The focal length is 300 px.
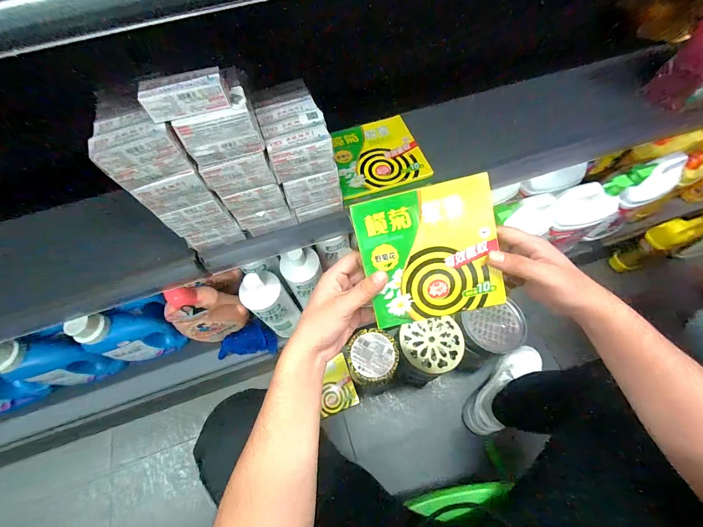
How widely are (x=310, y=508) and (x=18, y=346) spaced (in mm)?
635

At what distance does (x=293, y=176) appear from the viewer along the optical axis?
1.135 feet

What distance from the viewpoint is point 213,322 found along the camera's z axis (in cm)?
62.1

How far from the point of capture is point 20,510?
0.644 metres

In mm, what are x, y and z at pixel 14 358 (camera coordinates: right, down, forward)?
(-623, 176, 552)

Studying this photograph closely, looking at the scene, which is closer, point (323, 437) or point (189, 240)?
point (189, 240)

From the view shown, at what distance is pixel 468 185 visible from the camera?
0.966 feet

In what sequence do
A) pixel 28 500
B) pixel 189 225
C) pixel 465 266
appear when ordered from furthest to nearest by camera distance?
pixel 28 500, pixel 189 225, pixel 465 266

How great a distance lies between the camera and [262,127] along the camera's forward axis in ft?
1.067

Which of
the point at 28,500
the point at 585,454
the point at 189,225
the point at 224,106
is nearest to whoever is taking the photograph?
the point at 224,106

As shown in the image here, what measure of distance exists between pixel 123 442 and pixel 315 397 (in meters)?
0.796

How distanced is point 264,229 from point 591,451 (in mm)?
543

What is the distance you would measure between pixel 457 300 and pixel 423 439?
24.19 inches

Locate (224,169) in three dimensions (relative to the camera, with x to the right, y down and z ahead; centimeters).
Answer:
(-13.3, -9.8, 31.3)

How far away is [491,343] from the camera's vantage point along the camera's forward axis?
0.662m

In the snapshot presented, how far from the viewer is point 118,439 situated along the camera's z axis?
30.45 inches

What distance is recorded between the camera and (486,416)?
69.1 cm

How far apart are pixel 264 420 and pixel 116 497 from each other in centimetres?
78.4

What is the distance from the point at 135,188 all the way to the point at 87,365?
55.9 cm

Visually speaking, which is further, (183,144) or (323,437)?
(323,437)

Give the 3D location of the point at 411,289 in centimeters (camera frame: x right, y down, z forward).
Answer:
(6.4, 2.8, 31.9)

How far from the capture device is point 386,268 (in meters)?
0.314

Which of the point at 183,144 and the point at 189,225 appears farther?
the point at 189,225
